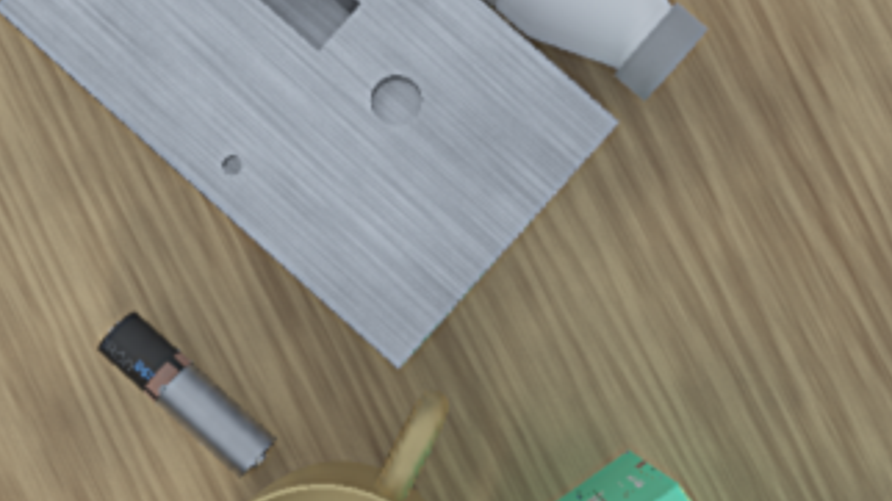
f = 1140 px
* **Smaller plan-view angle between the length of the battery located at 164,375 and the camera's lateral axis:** 42°
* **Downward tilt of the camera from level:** 87°
